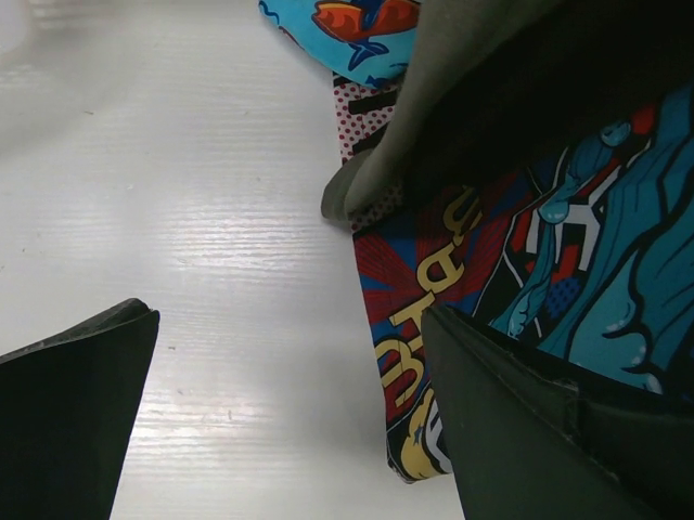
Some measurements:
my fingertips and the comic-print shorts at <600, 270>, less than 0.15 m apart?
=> Yes.
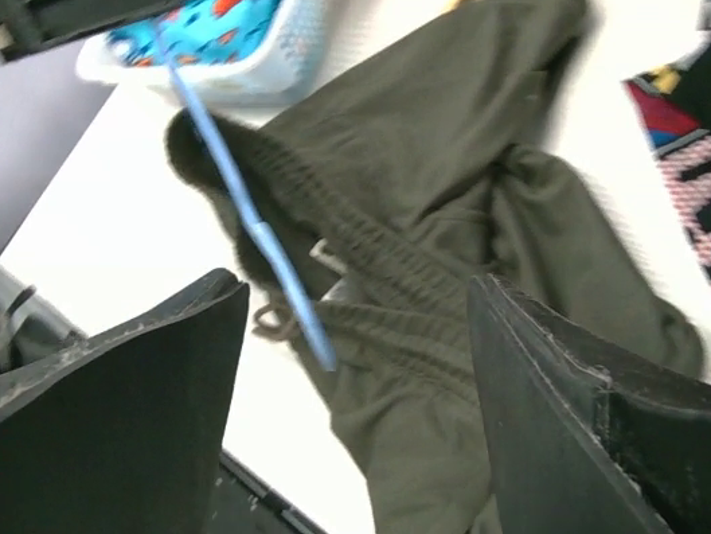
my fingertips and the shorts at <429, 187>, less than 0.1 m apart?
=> No.
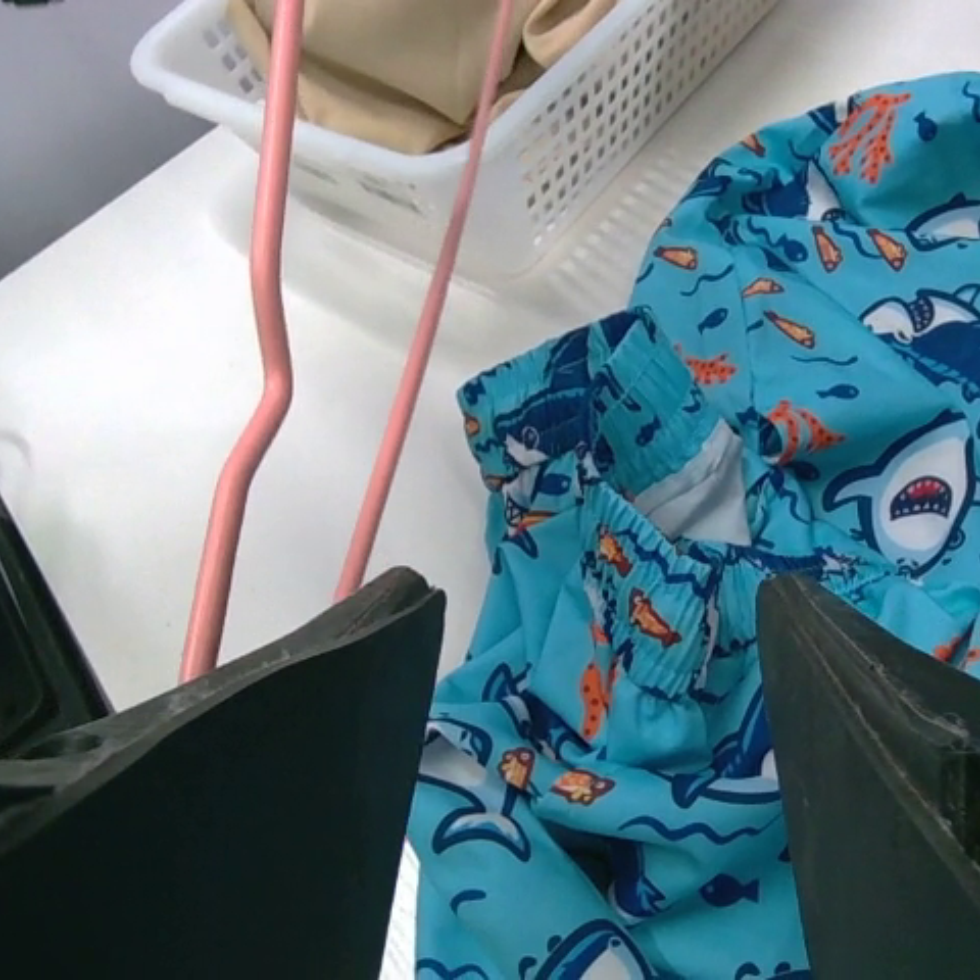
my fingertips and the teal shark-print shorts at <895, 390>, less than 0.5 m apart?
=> Yes.
